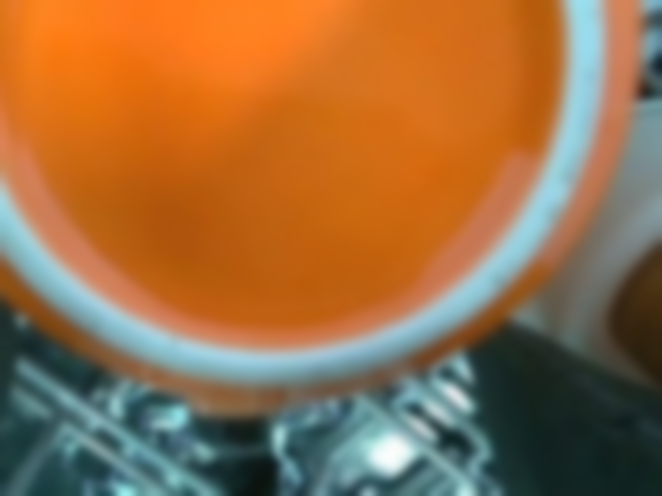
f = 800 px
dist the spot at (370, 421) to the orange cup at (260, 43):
15.2 centimetres
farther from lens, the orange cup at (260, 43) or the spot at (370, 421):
The spot at (370, 421)
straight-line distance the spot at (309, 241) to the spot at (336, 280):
0.6 centimetres
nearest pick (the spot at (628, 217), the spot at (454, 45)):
The spot at (454, 45)
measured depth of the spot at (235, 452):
21.9 centimetres
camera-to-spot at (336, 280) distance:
9.3 centimetres
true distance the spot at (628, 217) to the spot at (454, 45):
7.3 centimetres
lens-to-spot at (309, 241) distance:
9.1 centimetres
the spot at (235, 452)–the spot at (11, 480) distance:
6.4 centimetres
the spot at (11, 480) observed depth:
21.5 centimetres
